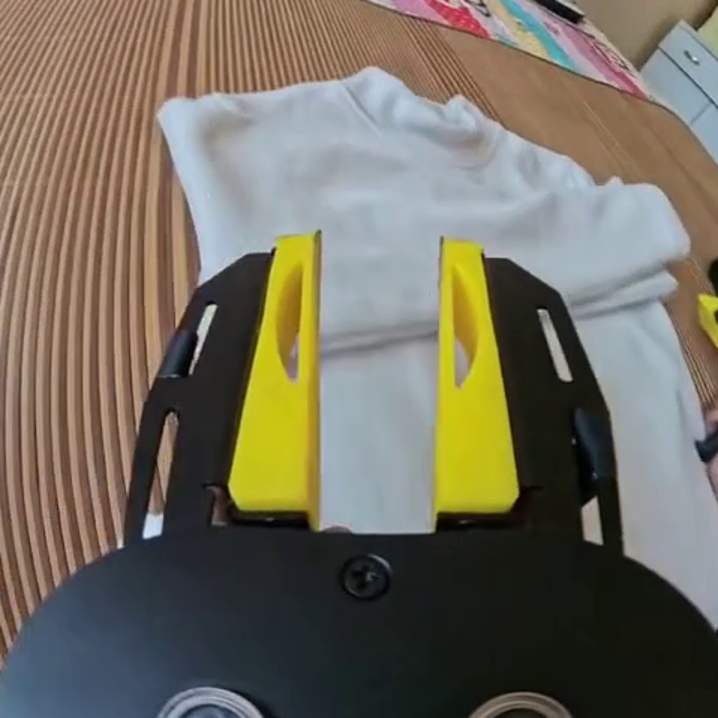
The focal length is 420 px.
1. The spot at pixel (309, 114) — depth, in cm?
The depth of the spot at pixel (309, 114) is 28.3 cm.
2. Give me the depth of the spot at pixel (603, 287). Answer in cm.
Measured from the camera, the spot at pixel (603, 287) is 32.7 cm away.
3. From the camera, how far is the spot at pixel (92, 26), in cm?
The spot at pixel (92, 26) lies at roughly 26.6 cm from the camera.
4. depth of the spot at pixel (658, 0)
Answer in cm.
The distance from the camera to the spot at pixel (658, 0) is 113.5 cm.
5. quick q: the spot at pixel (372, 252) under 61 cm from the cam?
Yes.
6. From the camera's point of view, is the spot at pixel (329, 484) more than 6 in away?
Yes.
